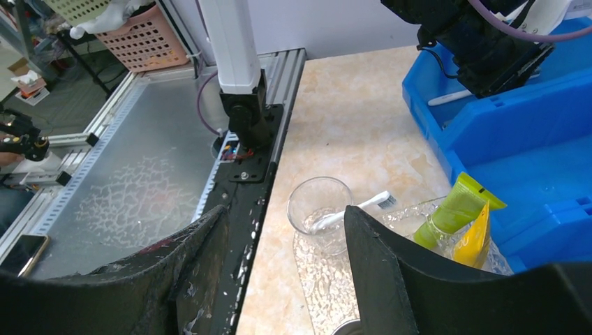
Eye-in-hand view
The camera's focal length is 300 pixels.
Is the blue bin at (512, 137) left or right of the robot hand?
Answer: right
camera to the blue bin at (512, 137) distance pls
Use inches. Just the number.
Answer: 15.9
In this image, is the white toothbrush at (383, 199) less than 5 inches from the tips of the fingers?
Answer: No
